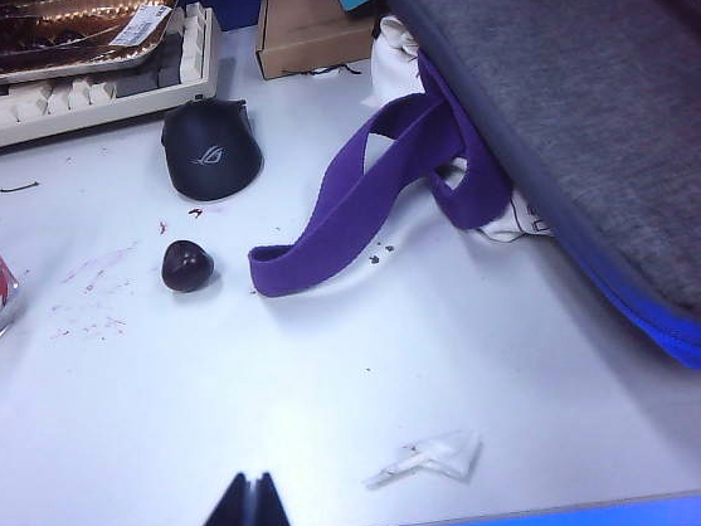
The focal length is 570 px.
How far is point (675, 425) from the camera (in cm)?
21.2
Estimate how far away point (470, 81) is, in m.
0.301
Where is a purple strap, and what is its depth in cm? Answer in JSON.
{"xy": [361, 207], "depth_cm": 29.5}
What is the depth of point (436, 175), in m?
0.328
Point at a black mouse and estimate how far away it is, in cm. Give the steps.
Position in the image: (212, 146)
Opposite edges: (166, 163), (252, 134)
Span in the image = √((252 − 166)² + (163 − 134)²) = 91 px
True span ≈ 6.5 cm
Distance = focal length × true span / span in the image = 570 × 6.5 / 91 = 40.7 cm
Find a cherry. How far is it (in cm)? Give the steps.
Position in the image: (186, 266)
Opposite edges: (161, 266), (214, 266)
Span in the image = 214 − 161 = 53 px
True span ≈ 2.9 cm
Distance = focal length × true span / span in the image = 570 × 2.9 / 53 = 31.2 cm
